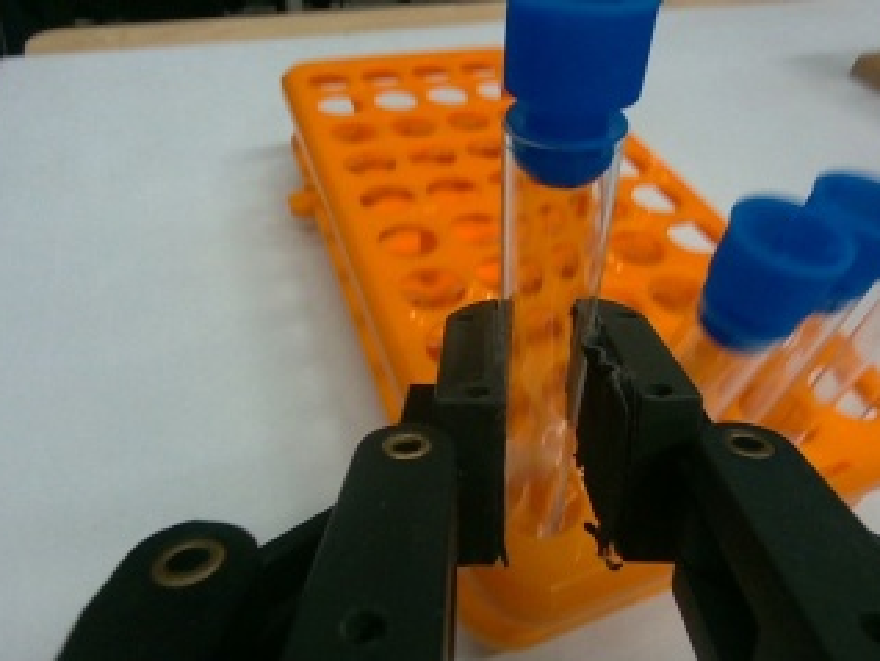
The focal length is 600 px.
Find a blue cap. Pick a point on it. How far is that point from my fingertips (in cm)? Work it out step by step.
Where the fingertips would meet: pixel (535, 372), depth ≈ 11.4 cm
Blue cap: pixel (784, 255), depth ≈ 7.9 cm
Ahead = object depth - fingertip depth = 7.9 - 11.4 = -3.5 cm
Right of the fingertips ≈ 3.0 cm
Down from the fingertips ≈ -1.8 cm
Straight-line distance = √(ahead² + right² + down²) = √((-3.5)² + 3.0² + (-1.8)²) = 4.9 cm
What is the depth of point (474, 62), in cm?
27.9
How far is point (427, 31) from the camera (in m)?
0.42
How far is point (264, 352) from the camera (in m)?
0.21
